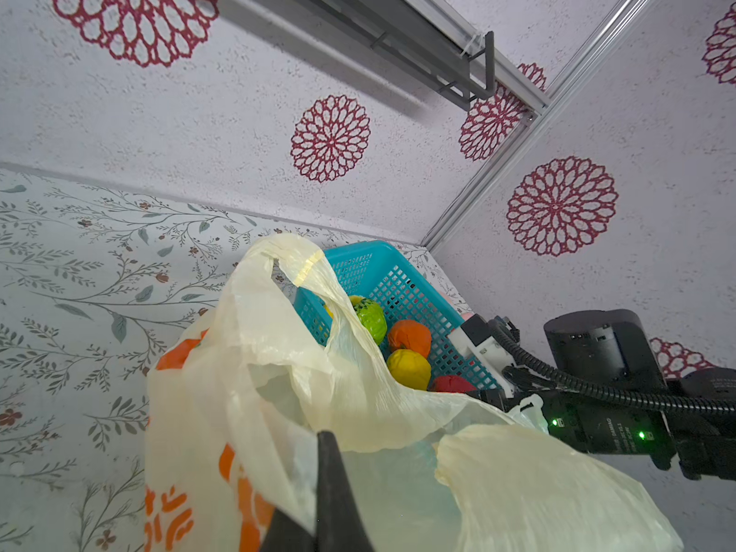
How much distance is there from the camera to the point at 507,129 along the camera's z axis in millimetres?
829

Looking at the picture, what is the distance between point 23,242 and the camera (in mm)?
300

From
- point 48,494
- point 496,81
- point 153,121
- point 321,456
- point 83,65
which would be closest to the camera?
point 321,456

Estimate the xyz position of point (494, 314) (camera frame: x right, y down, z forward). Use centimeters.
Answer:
(32.4, 9.4, 87.7)

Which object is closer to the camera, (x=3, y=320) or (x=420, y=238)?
(x=3, y=320)

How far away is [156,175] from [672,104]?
93.9 cm

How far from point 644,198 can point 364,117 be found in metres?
0.554

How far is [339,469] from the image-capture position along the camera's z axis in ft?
0.248

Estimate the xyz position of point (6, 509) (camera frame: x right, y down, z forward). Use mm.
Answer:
(-266, 163, 185)

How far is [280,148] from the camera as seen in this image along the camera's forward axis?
1.865ft

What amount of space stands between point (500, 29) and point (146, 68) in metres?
0.614

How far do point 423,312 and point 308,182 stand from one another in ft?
1.140

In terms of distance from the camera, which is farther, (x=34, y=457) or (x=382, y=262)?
(x=382, y=262)

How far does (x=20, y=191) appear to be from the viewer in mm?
334

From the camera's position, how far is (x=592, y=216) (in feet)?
2.417

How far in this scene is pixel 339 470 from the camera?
2.96 inches

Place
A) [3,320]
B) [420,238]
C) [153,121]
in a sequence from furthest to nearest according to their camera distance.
[420,238] > [153,121] > [3,320]

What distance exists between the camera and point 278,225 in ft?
2.002

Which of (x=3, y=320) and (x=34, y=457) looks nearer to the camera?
(x=34, y=457)

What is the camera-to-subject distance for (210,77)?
432 mm

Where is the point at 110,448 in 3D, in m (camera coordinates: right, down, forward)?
(-0.231, 0.146, 0.243)

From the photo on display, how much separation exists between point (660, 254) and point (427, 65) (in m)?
0.541

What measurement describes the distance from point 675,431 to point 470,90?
18.31 inches
